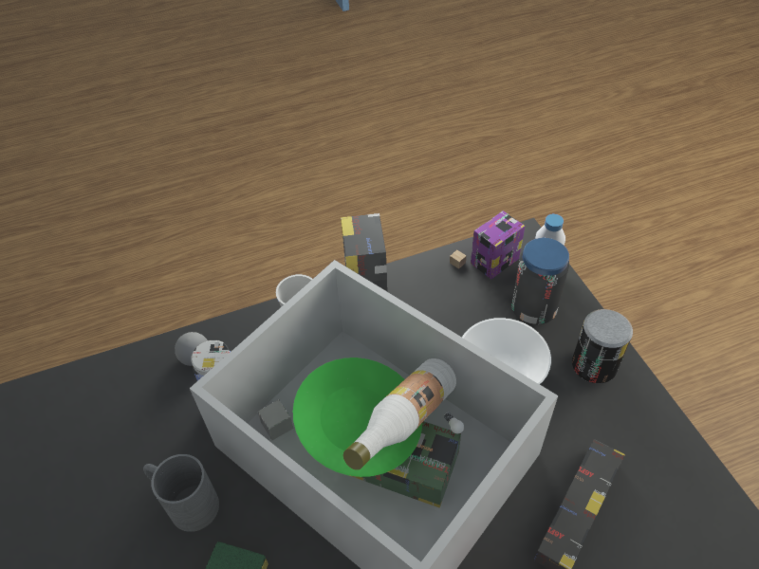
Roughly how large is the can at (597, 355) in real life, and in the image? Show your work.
True size ≈ 12.5 cm
Endpoints: (587, 381), (615, 311)
Size in pixels = √((615 − 587)² + (381 − 311)²) = 75 px
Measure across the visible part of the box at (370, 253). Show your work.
True size ≈ 6.8 cm
Endpoints: (344, 256), (386, 252)
Size in pixels = √((386 − 344)² + (256 − 252)²) = 42 px
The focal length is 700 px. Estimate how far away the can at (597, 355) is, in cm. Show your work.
Distance = focal length × true size ÷ size in pixels = 700 × 12.5 ÷ 75 = 116.7 cm
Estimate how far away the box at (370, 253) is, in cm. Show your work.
Distance = focal length × true size ÷ size in pixels = 700 × 6.8 ÷ 42 = 113.3 cm
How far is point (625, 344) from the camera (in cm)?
106.3
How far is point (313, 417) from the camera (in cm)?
100.6
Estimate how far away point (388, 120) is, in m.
2.75
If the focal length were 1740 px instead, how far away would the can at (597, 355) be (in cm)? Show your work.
Distance = focal length × true size ÷ size in pixels = 1740 × 12.5 ÷ 75 = 290.0 cm
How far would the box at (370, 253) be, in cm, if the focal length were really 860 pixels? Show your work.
Distance = focal length × true size ÷ size in pixels = 860 × 6.8 ÷ 42 = 139.2 cm
